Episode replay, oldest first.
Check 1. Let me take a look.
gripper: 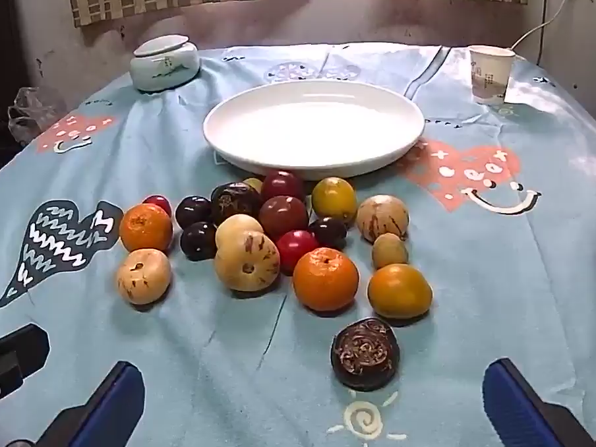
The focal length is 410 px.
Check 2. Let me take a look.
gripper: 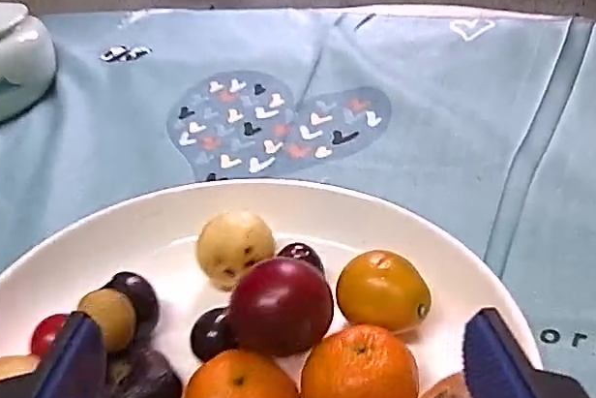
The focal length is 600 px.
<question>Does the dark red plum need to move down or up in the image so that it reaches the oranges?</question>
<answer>Down.</answer>
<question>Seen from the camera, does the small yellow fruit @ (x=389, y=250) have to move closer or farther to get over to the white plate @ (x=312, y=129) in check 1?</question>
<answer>Farther.</answer>
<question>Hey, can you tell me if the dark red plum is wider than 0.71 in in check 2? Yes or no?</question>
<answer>Yes.</answer>
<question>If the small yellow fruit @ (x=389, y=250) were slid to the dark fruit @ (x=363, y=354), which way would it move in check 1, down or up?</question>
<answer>Down.</answer>
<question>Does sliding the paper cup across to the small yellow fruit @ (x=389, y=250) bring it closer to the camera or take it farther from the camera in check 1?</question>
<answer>Closer.</answer>
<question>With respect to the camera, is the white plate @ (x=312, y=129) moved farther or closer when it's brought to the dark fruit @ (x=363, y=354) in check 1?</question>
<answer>Closer.</answer>
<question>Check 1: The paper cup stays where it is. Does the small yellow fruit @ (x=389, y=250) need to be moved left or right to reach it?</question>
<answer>Right.</answer>
